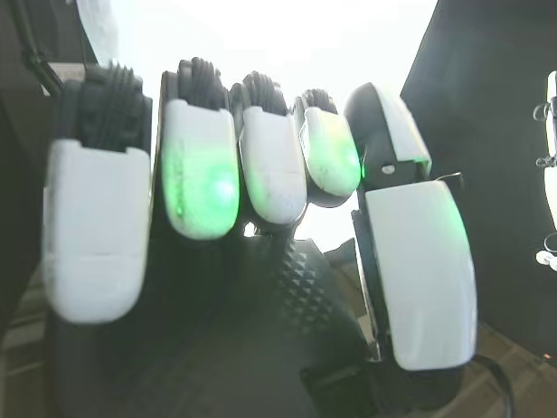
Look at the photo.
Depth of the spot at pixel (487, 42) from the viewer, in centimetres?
58.3 cm.

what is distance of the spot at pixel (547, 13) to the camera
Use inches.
20.5 in.

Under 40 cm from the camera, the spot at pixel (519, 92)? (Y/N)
N.

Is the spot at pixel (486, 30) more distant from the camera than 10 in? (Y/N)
Y.

